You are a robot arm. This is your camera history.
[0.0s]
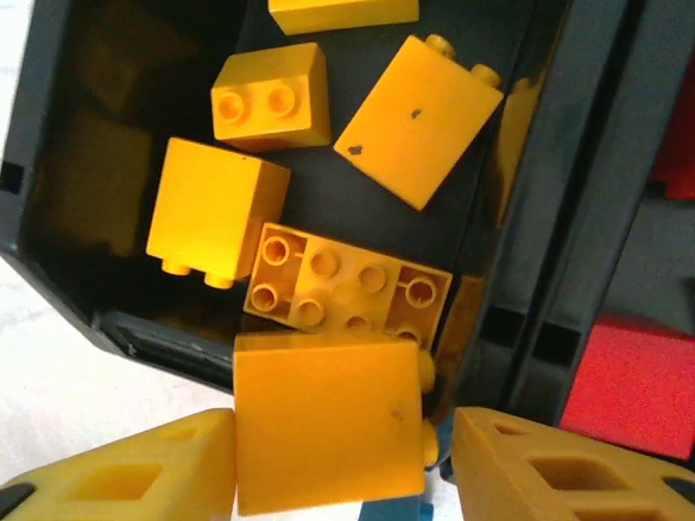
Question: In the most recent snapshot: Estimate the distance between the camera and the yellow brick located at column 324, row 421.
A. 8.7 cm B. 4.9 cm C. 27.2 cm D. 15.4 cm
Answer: A

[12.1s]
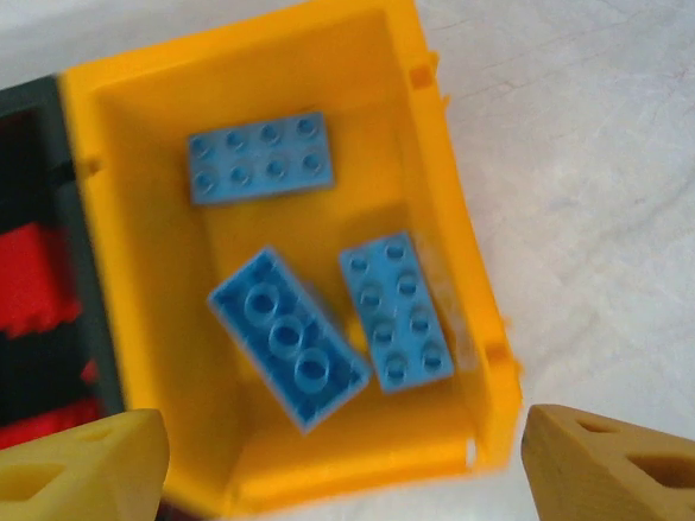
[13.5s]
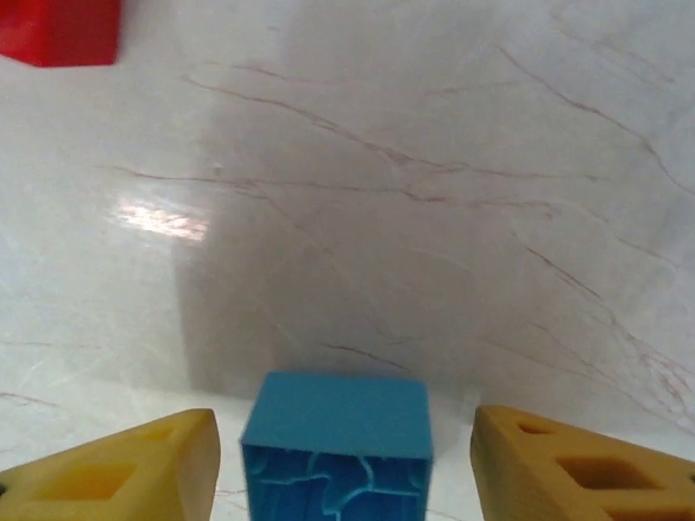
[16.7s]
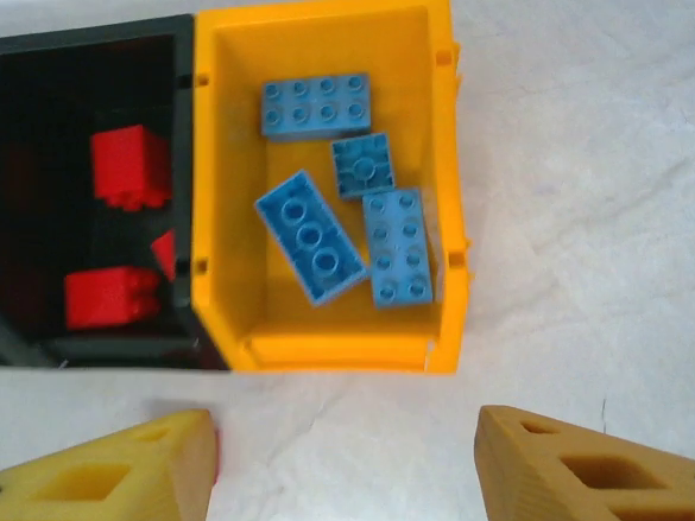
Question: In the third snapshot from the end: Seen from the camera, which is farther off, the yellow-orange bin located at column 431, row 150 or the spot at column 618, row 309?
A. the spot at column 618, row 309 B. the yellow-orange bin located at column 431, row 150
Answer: A

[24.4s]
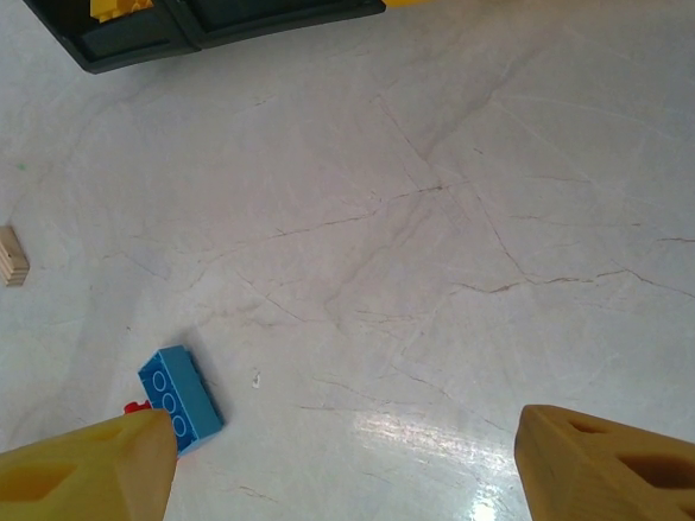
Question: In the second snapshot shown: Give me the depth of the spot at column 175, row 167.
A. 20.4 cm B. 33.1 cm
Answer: A

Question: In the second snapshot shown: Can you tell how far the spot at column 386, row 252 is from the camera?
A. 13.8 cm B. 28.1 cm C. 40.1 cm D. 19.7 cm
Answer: D

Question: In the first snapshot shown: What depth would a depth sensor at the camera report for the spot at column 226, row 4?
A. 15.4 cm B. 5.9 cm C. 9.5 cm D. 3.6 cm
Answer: A

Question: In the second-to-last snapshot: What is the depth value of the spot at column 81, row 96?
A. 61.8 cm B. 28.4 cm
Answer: B

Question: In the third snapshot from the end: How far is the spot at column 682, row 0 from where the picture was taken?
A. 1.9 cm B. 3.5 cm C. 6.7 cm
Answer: C

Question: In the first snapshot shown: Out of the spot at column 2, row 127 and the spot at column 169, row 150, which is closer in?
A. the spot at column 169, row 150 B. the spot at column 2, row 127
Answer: A

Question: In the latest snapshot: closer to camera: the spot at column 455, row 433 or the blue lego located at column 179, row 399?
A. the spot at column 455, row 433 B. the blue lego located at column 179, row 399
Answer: A

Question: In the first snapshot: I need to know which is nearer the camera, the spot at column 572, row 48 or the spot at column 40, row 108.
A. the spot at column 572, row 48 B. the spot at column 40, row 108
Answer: A

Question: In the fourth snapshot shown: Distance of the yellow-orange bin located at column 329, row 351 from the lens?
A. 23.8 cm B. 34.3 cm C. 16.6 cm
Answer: A

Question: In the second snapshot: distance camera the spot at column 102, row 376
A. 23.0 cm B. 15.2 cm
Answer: B

